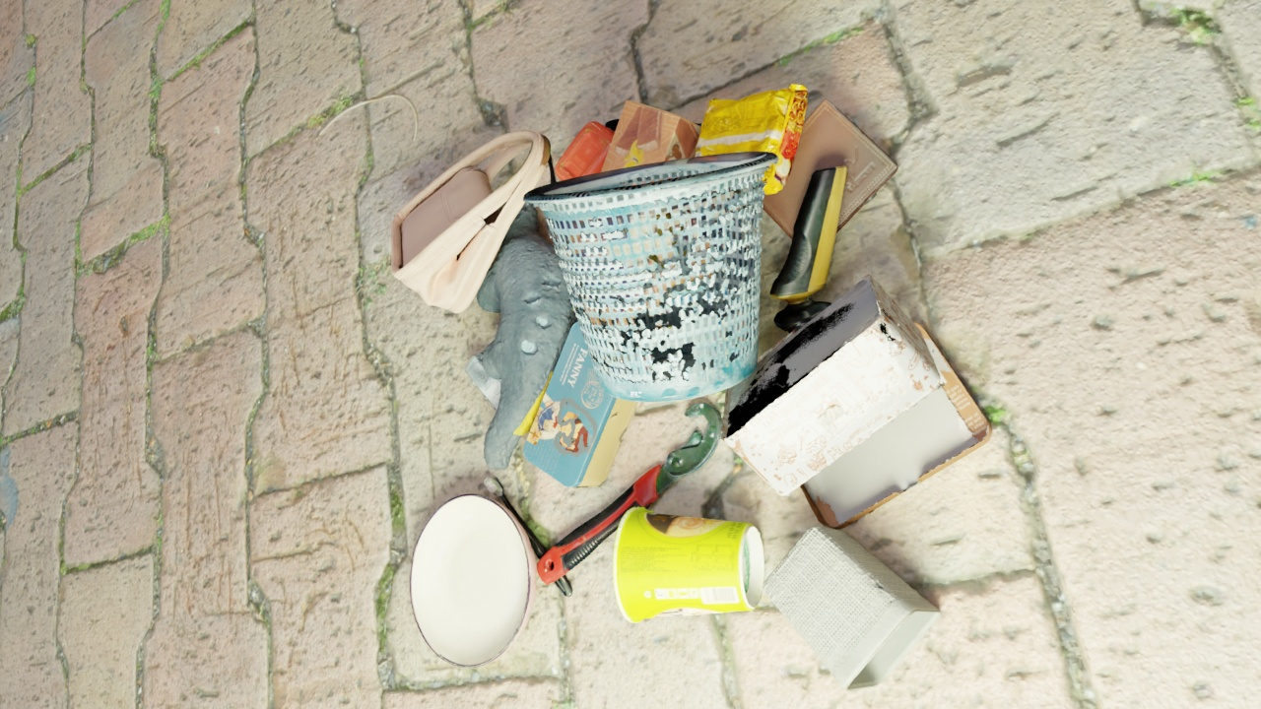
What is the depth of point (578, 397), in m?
0.950
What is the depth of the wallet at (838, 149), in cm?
90.0
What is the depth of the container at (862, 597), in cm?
78.6
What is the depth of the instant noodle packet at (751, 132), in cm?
90.1
